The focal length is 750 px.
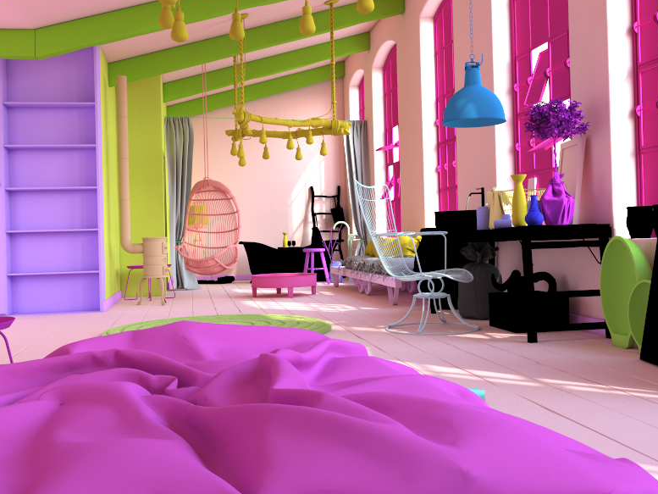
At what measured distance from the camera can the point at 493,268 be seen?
6798 mm

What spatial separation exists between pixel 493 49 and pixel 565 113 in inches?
88.6

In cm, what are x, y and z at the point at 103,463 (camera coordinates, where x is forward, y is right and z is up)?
(124, -37, -36)

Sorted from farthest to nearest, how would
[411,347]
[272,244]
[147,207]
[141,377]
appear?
[272,244] > [147,207] > [411,347] > [141,377]

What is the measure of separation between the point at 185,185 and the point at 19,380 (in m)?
10.1

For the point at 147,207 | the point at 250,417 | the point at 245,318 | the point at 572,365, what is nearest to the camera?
the point at 250,417

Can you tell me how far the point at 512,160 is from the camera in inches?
293

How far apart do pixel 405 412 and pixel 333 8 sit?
918 cm

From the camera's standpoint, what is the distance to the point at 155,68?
9656 millimetres

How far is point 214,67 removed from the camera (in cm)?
1158

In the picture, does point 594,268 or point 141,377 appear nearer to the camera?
point 141,377

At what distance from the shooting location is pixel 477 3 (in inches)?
304

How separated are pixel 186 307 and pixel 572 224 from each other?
16.1 ft

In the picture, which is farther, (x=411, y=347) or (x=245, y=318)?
(x=245, y=318)

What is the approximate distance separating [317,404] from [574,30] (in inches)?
203

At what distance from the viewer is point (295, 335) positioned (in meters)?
2.71

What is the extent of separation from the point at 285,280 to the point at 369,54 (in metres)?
4.62

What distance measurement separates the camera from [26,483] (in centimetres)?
126

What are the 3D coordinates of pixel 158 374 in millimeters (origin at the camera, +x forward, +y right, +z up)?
(2094, -474, -353)

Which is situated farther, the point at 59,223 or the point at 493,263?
the point at 59,223

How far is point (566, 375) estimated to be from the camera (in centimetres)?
404

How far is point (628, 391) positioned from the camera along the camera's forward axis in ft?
11.9

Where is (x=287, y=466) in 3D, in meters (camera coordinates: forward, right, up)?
(1.30, -0.07, -0.38)
